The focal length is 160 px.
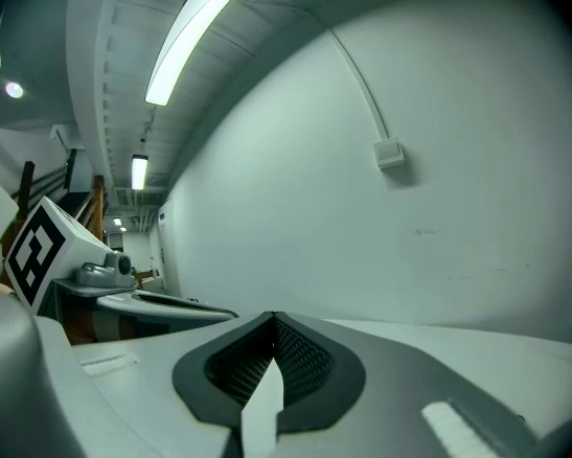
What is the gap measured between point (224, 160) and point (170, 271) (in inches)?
104.18

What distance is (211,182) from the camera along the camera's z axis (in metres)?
1.263

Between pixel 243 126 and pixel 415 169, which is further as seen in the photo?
pixel 243 126

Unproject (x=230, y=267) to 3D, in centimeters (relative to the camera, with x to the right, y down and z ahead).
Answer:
(-41.0, 28.2, 110.9)

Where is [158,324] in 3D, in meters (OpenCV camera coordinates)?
(-0.070, 0.052, 0.063)

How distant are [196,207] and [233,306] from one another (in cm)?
108.9

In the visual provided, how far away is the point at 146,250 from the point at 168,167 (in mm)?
3560

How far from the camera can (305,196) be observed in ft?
2.227

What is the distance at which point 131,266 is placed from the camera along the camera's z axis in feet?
12.003

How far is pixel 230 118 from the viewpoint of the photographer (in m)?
1.067

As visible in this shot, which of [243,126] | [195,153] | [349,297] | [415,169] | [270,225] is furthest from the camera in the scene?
[195,153]

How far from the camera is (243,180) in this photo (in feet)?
3.177

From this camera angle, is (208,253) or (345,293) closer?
(345,293)

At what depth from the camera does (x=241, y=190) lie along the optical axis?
0.981 meters

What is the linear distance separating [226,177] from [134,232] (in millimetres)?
5167

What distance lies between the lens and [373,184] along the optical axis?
500 millimetres

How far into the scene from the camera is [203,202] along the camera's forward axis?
1.392 m

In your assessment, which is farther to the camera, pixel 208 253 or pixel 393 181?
pixel 208 253

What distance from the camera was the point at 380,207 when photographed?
49.1 cm

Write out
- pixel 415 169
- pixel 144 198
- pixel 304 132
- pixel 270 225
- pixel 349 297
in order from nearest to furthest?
pixel 415 169, pixel 349 297, pixel 304 132, pixel 270 225, pixel 144 198

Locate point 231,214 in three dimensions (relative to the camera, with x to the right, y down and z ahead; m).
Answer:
(-0.378, -0.101, 1.064)

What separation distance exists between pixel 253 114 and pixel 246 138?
16.5cm

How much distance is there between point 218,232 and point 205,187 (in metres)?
0.486
